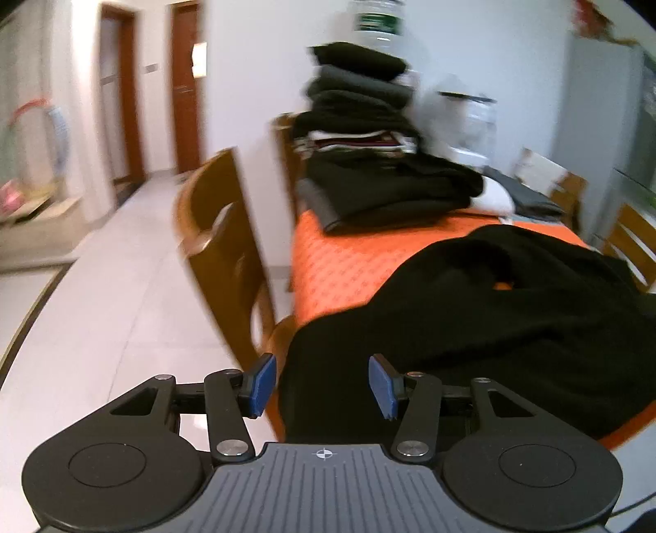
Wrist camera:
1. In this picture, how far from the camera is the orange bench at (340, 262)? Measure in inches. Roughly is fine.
~18 inches
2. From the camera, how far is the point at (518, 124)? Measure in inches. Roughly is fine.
~48 inches
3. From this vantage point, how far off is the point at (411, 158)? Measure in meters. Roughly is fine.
~0.58 meters
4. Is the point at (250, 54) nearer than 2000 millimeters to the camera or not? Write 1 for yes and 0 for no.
1
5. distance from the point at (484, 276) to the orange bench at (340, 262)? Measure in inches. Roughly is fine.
~9 inches
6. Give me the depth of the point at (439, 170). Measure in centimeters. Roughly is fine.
~53 centimeters
